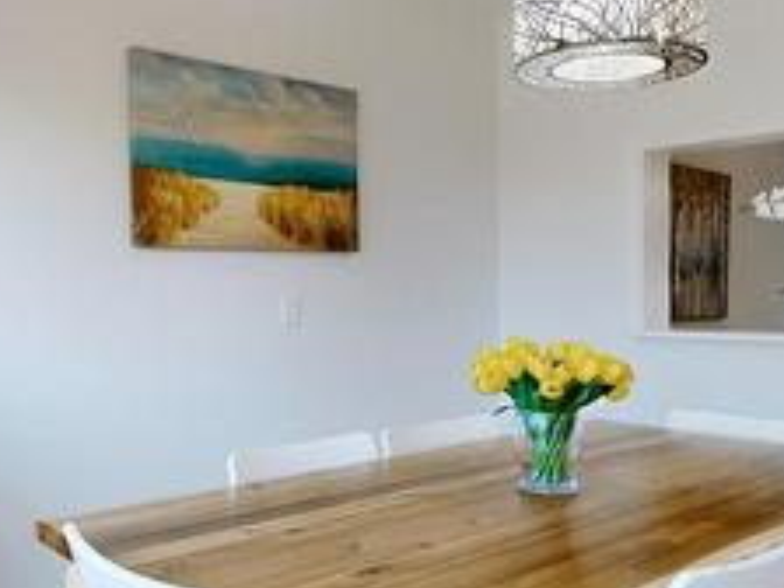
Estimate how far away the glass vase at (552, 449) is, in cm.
173.0
